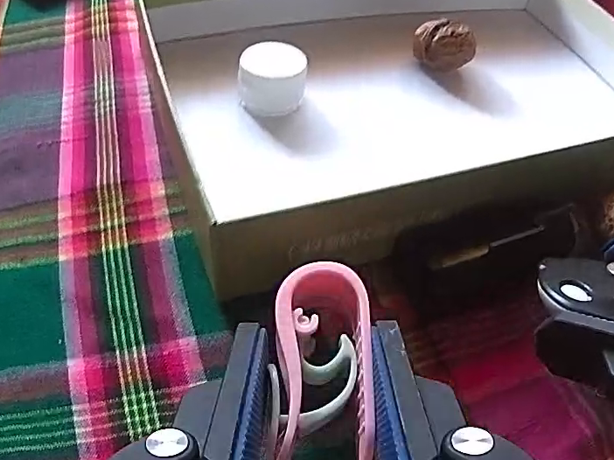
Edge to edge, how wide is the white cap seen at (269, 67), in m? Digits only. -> 0.03
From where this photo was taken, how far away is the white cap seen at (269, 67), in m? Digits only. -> 0.20
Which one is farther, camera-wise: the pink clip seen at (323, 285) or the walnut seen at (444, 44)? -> walnut
